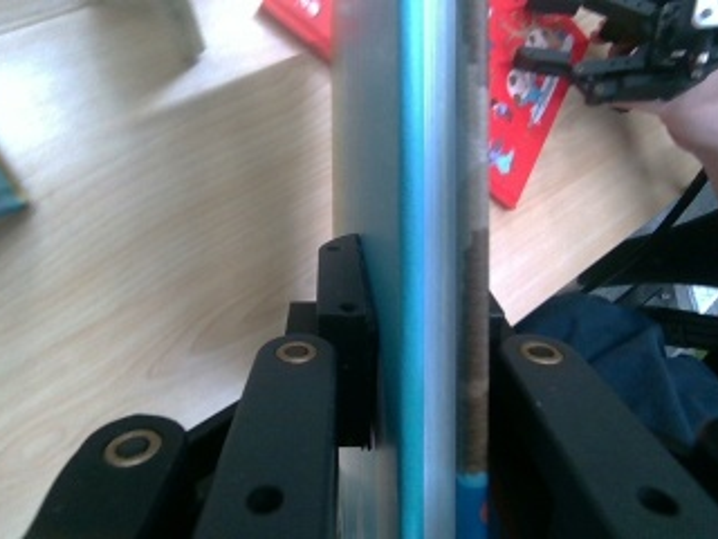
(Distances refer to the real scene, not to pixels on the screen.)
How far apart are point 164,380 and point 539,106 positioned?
0.358m

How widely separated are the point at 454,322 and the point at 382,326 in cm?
1.8

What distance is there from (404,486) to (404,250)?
0.032 meters

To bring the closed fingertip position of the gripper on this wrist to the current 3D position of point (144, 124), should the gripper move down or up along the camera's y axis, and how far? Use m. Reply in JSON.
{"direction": "up", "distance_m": 0.087}

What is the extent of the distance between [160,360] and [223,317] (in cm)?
4.5

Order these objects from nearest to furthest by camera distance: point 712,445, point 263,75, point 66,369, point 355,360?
point 712,445
point 355,360
point 66,369
point 263,75

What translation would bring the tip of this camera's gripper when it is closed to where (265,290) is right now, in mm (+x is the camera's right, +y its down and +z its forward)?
(-67, 12, 209)

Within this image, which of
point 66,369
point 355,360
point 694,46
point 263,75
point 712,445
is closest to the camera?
point 712,445

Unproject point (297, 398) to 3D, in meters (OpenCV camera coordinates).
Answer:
(-0.008, 0.017, 0.065)

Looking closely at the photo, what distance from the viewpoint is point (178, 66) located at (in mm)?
286

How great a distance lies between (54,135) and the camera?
0.258 meters

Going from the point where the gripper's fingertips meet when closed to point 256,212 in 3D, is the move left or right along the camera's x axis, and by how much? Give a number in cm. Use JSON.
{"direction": "left", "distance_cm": 7.2}

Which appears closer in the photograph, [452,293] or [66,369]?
[452,293]

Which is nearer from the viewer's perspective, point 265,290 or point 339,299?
point 339,299

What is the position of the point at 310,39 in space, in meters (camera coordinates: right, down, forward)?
(-0.031, -0.148, 0.312)

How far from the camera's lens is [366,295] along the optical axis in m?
0.091

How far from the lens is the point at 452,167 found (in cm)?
6.3

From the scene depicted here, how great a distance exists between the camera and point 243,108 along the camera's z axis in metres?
0.306

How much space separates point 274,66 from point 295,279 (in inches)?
5.51

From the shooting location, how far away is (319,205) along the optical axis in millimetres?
334

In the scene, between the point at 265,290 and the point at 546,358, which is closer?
the point at 546,358

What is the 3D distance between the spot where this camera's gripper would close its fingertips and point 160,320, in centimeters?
22.0

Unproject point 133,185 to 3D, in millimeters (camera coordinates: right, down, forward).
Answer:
(-132, -49, 279)

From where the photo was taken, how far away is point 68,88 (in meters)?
0.259

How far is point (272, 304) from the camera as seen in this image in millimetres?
324

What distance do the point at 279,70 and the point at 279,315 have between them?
16.1 cm

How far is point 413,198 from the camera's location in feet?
0.211
